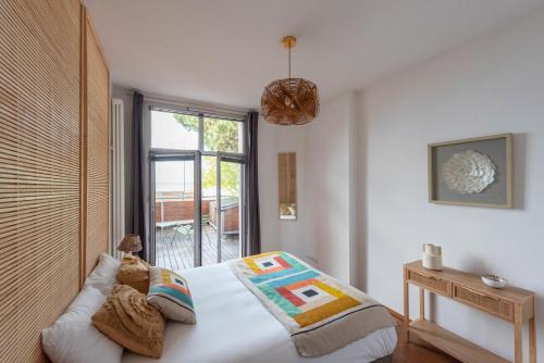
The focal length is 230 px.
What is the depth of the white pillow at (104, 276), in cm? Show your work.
Edges: (115, 257), (96, 288)
Real size ≈ 25.9 cm
Size in pixels = √((115 − 96)² + (288 − 257)²) = 36 px
Depth = focal length × real size ÷ size in pixels = 230 × 25.9 ÷ 36 = 165.5 cm
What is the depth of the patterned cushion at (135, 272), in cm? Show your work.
Edges: (118, 269), (149, 281)
Real size ≈ 24.4 cm
Size in pixels = √((149 − 118)² + (281 − 269)²) = 33 px
Depth = focal length × real size ÷ size in pixels = 230 × 24.4 ÷ 33 = 170.1 cm
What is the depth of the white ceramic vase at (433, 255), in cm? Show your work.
Edges: (432, 243), (432, 270)
Real size ≈ 23.1 cm
Size in pixels = 270 − 243 = 27 px
Depth = focal length × real size ÷ size in pixels = 230 × 23.1 ÷ 27 = 196.8 cm
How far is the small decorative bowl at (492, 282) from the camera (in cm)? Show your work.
Edges: (480, 278), (506, 284)
Real size ≈ 19.1 cm
Size in pixels = √((506 − 480)² + (284 − 278)²) = 27 px
Depth = focal length × real size ÷ size in pixels = 230 × 19.1 ÷ 27 = 162.7 cm
